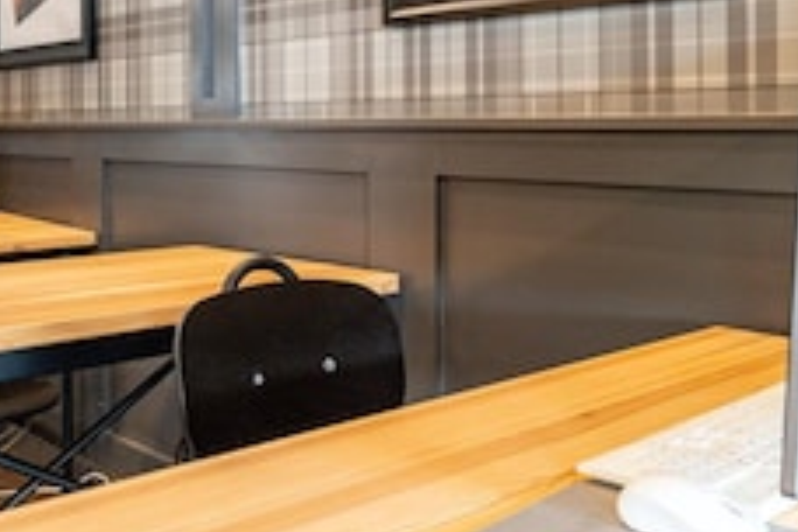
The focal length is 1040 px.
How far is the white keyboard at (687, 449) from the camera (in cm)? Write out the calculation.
Edges: (576, 471), (785, 387)
True span ≈ 20.3 cm
Apparent span = sqrt((785 - 576)^2 + (471 - 387)^2) = 225 px
Depth = focal length * true span / apparent span = 1040 * 20.3 / 225 = 93.8 cm
